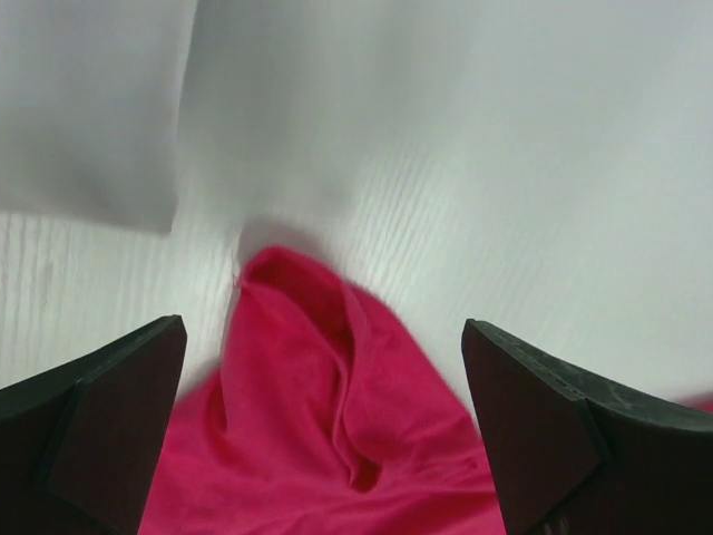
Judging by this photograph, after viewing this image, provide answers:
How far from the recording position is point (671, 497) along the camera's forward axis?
62 mm

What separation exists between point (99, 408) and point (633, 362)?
0.278 meters

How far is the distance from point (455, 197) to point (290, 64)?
87 mm

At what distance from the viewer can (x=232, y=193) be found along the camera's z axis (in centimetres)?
18.2

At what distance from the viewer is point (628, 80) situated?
0.676ft

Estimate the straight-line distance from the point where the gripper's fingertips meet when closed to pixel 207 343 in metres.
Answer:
0.078

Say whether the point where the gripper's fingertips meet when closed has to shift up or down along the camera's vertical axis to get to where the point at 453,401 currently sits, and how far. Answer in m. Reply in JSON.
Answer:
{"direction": "down", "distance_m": 0.050}

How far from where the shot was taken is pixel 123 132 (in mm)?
100

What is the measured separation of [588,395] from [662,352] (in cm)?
23.5

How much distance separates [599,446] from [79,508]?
0.090 meters

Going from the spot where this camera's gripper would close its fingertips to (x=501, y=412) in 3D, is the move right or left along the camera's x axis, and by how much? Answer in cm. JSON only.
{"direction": "right", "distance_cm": 4.7}

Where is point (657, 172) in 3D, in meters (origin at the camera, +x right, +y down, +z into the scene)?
(0.139, -0.044, 0.228)

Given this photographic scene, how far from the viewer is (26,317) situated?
0.591 ft

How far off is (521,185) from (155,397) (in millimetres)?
169

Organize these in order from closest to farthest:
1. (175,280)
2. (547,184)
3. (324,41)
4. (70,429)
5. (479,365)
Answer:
(70,429)
(479,365)
(324,41)
(175,280)
(547,184)

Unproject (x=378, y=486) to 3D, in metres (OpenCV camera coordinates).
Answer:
(0.011, 0.118, 0.259)

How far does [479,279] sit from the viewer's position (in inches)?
8.94

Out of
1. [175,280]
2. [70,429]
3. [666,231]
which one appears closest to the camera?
[70,429]

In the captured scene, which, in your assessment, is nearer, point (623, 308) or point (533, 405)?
point (533, 405)

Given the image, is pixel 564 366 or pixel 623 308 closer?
pixel 564 366

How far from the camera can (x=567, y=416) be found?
3.40 inches

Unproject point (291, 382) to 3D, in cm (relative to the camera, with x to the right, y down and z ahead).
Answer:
(-3.0, 5.3, 21.8)

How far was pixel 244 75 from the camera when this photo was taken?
16.7cm

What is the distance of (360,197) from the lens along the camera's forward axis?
0.196 metres

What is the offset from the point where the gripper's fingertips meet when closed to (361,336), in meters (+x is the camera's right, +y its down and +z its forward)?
(0.013, 0.012, 0.066)

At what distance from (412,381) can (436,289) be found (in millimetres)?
48

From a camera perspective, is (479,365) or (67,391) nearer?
(67,391)
